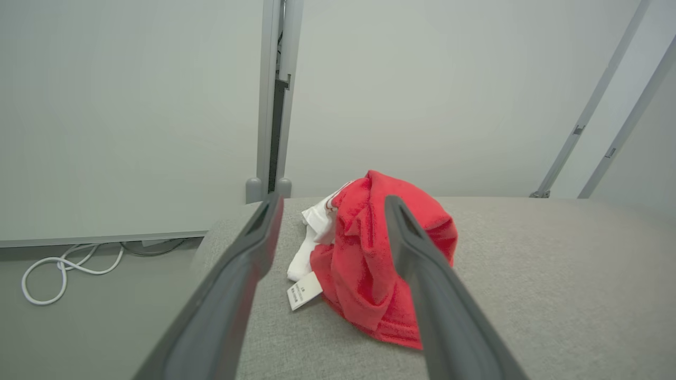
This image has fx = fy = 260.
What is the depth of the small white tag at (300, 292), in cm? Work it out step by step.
True size ≈ 3.0 cm
Edge pixels: (289, 300), (318, 280)
Apparent size = √((318 - 289)² + (300 - 280)²) = 35 px
Depth = focal length · true size / apparent size = 260 · 3.0 / 35 = 22.3 cm
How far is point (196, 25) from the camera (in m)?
0.472
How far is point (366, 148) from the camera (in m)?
0.713
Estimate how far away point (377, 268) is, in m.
0.162
